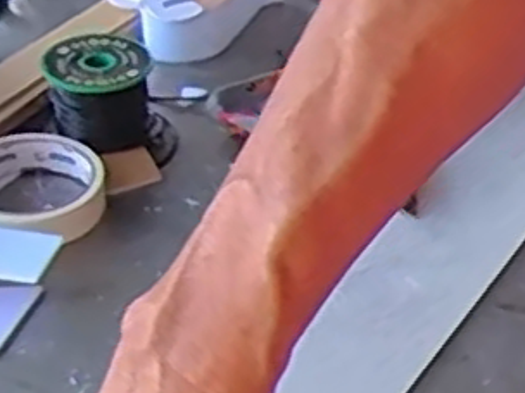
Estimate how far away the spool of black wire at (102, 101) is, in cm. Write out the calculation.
Endpoints: (101, 33), (101, 154)
Real span ≈ 8.1 cm
Apparent span = 154 - 33 = 121 px
Focal length ≈ 1020 px
Depth = focal length * real span / apparent span = 1020 * 8.1 / 121 = 68.3 cm
